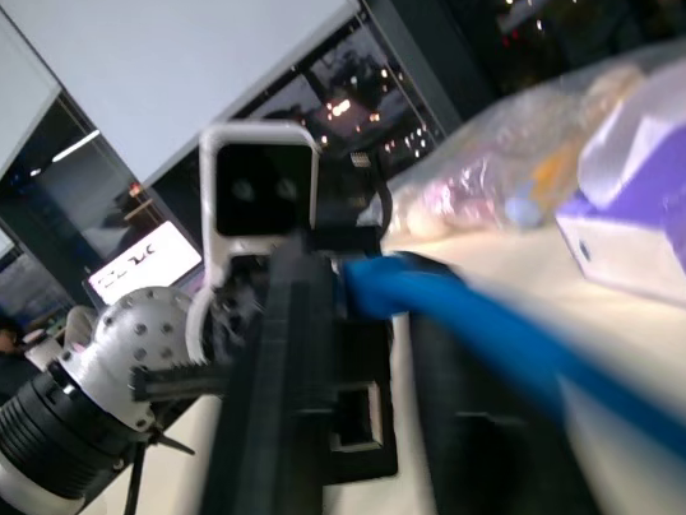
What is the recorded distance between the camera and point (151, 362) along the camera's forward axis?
236mm

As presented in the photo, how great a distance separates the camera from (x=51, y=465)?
0.220m

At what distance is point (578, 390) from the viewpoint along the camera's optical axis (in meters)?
0.066

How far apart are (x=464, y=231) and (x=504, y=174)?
75 mm

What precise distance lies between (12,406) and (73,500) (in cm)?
5.4

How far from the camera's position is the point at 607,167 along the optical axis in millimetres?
324

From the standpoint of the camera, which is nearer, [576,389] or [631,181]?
[576,389]

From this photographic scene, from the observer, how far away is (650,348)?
0.936 feet

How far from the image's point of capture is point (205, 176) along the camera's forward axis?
0.188 m

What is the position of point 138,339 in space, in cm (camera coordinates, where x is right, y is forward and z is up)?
(-9.6, 23.4, -3.9)

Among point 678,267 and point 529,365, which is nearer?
point 529,365

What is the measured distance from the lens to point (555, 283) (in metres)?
0.391

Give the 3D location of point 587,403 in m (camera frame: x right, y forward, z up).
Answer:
(0.032, 0.067, -0.019)

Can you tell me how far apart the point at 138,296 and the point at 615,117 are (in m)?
0.304

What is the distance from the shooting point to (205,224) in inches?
7.63

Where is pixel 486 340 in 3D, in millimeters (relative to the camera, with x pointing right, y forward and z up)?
(20, 71, -12)

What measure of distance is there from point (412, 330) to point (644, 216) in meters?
0.271

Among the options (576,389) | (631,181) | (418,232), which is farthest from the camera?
(418,232)

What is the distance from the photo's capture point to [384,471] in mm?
120

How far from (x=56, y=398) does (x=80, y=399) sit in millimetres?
12

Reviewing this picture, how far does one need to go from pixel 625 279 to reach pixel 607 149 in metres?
0.086

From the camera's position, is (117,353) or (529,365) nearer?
(529,365)

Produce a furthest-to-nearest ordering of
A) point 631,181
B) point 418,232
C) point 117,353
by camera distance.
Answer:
point 418,232 > point 631,181 > point 117,353
